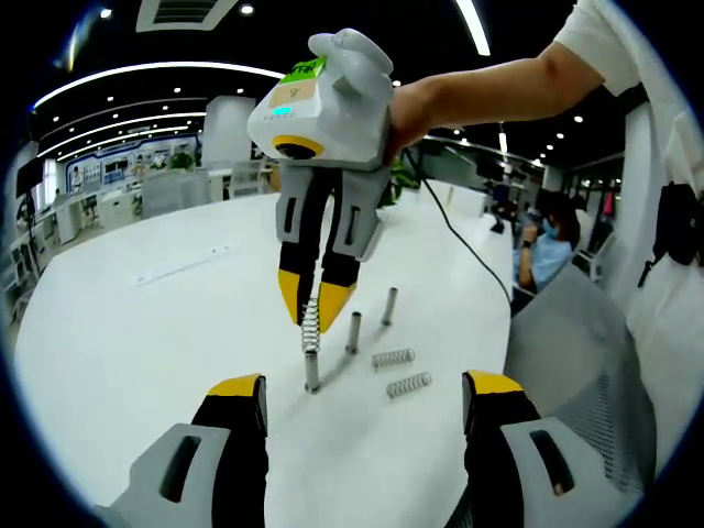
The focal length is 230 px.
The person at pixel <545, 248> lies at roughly 87.8 cm from the camera.
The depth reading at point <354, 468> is 14.8 cm.
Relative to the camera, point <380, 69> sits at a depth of 8.1 cm.
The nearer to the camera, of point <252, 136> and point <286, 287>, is point <252, 136>.
